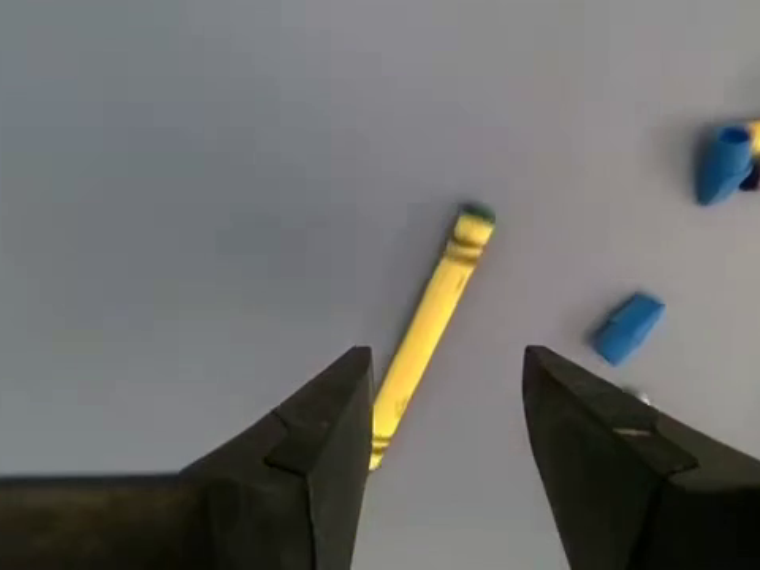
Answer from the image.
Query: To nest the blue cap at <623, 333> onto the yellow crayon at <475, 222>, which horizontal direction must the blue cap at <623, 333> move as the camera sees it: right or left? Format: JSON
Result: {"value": "left"}
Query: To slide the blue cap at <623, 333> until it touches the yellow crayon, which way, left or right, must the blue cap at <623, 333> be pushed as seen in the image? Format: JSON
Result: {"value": "left"}
